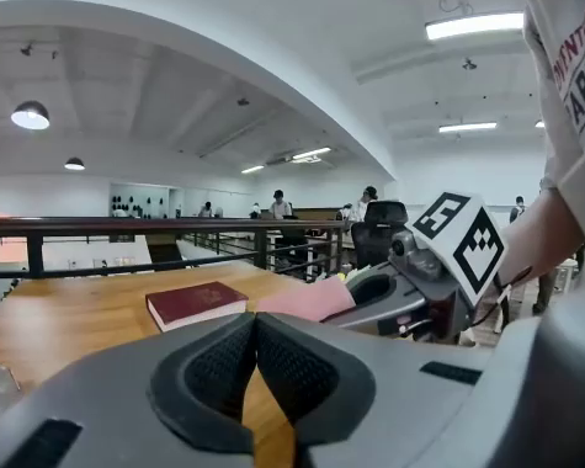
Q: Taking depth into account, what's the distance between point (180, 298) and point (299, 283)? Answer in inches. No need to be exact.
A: 18 inches.
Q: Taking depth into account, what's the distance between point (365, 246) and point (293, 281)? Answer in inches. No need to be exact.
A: 38 inches.
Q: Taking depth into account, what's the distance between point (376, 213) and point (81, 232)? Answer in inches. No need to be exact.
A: 71 inches.
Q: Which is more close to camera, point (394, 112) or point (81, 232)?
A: Point (81, 232).
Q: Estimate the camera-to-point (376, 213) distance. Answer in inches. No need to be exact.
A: 56 inches.
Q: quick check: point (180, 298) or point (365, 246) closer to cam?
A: Point (180, 298).
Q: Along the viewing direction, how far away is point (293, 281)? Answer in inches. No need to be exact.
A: 30 inches.
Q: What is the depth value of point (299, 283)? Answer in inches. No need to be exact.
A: 29 inches.
